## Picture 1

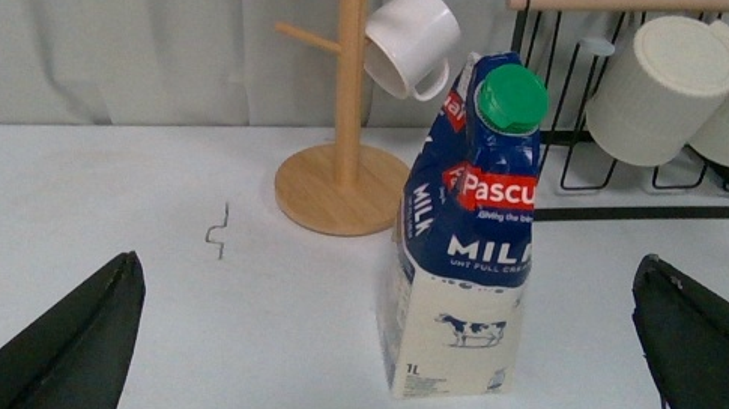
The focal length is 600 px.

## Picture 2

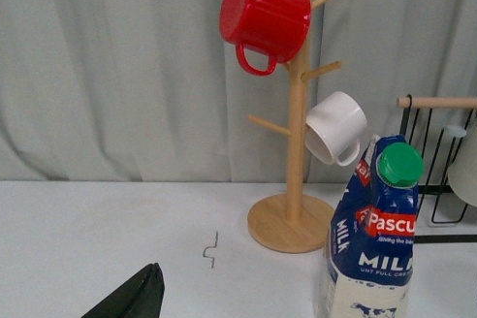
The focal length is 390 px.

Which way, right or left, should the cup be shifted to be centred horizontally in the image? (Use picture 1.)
left
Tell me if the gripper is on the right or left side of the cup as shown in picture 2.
left
